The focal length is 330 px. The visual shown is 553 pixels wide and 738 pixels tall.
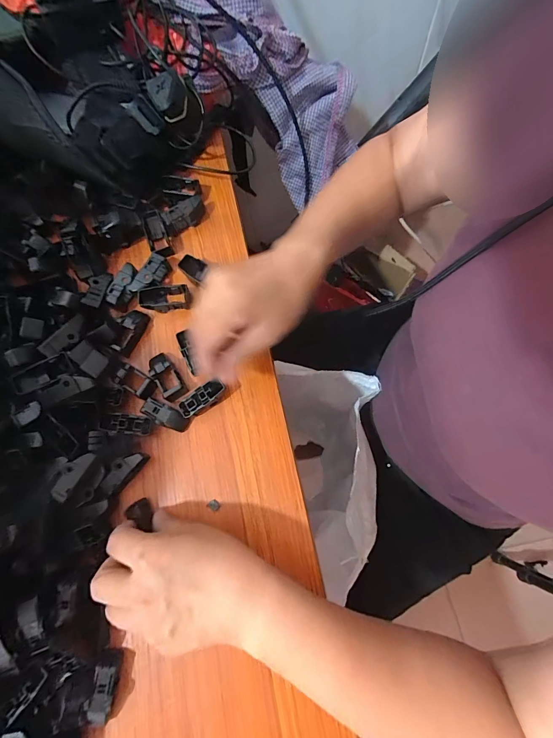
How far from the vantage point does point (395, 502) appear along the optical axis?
0.45 meters

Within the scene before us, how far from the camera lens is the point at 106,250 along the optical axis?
37.5 cm

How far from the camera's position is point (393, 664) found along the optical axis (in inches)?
8.38

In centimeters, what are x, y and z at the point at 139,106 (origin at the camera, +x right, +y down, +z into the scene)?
(-14.3, -27.4, 34.8)

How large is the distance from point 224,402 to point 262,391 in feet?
0.12

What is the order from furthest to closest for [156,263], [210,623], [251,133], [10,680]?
[251,133] > [156,263] > [10,680] > [210,623]

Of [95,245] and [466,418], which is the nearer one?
[466,418]

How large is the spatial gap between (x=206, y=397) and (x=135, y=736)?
26.7 centimetres

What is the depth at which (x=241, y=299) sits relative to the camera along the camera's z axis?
0.22 m

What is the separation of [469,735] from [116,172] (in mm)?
509

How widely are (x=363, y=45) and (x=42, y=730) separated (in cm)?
108.5

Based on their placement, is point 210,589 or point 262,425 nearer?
point 210,589

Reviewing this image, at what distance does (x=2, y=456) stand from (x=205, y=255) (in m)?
0.26

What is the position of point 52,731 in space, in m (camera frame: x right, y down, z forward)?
(-0.159, 0.257, 0.237)

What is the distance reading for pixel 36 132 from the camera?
34.9 centimetres

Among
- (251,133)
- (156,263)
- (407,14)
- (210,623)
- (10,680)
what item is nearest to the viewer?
(210,623)

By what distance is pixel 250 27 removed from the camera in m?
0.41

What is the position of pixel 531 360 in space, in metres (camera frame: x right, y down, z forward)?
(0.149, -0.005, 0.196)

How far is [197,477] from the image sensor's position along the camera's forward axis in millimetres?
304

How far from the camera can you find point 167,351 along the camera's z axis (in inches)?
13.50

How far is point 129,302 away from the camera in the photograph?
14.18 inches

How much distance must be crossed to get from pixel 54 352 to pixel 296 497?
0.846ft
